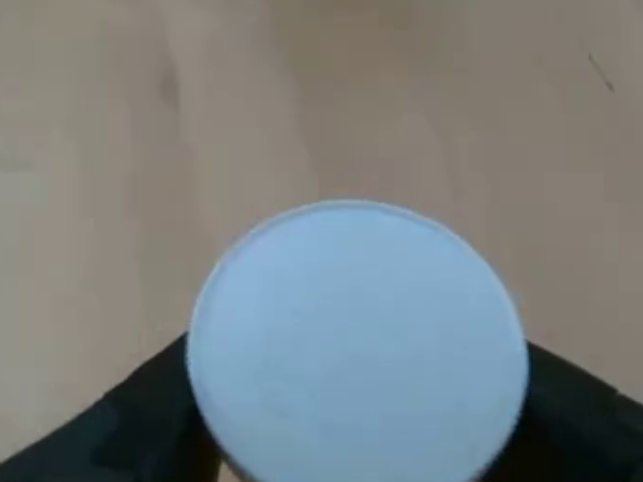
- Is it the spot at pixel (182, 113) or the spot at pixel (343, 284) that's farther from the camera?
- the spot at pixel (182, 113)
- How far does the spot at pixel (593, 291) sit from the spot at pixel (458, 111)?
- around 8.2 centimetres
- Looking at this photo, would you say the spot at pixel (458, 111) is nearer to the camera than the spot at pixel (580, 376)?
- no
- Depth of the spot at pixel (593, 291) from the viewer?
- around 20.0 centimetres
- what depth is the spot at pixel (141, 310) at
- around 21.8 centimetres
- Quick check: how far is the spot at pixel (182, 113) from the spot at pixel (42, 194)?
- around 6.7 centimetres
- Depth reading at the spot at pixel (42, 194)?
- around 24.6 centimetres
